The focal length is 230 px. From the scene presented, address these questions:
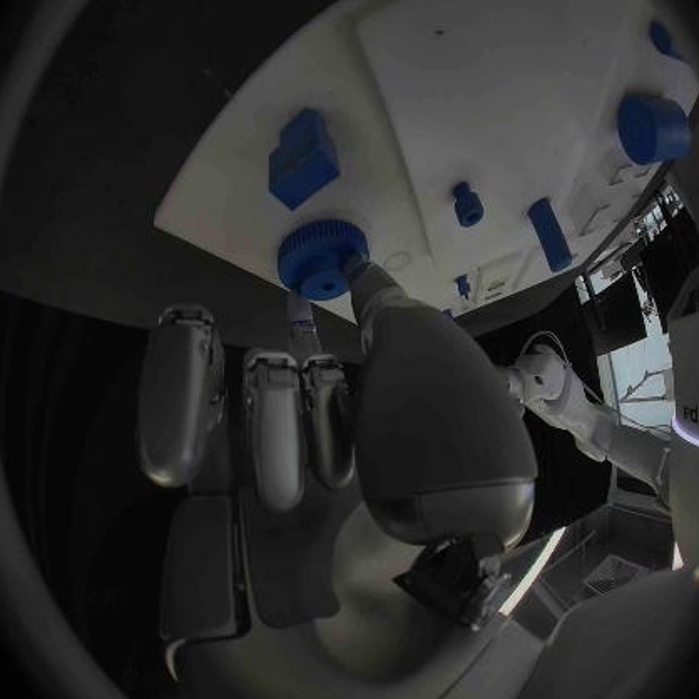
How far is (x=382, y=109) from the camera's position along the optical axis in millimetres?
65

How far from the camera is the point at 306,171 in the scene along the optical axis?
0.058 metres

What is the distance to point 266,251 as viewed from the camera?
130mm

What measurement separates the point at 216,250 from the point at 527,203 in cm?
19.3

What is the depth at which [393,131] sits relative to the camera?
0.207 feet

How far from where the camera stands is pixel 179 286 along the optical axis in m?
0.142

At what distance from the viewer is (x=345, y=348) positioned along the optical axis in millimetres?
412

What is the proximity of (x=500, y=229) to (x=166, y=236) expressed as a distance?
0.215 meters

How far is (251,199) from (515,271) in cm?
28.0

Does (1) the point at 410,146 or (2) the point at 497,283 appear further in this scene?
(2) the point at 497,283

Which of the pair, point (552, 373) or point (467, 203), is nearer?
point (467, 203)

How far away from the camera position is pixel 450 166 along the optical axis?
7.7 cm

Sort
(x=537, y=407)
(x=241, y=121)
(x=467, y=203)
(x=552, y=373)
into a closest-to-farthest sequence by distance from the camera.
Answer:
(x=241, y=121)
(x=467, y=203)
(x=552, y=373)
(x=537, y=407)

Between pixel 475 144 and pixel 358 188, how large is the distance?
0.058 meters

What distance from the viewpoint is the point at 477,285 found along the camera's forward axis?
0.242m

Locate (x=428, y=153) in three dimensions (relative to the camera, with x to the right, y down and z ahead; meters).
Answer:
(0.031, -0.062, 0.071)

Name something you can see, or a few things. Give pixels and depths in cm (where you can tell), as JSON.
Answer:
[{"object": "blue block", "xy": [303, 156], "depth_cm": 5.6}, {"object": "wheel", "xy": [323, 255], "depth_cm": 12.3}, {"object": "board", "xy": [460, 79]}]

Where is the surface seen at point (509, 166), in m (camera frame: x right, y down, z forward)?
(0.077, -0.070, 0.077)
